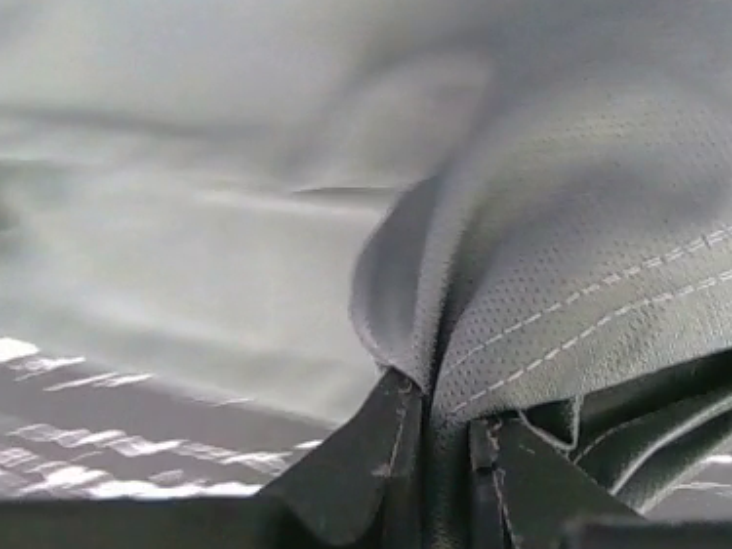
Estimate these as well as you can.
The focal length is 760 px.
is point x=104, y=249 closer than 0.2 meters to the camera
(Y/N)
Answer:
N
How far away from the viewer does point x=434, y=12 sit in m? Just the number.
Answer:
0.233
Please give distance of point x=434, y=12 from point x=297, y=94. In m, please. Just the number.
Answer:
0.057
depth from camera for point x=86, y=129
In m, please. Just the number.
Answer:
0.308
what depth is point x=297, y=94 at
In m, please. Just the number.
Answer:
0.264
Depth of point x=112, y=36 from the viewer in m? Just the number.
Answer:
0.282
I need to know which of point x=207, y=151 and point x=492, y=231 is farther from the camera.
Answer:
point x=207, y=151
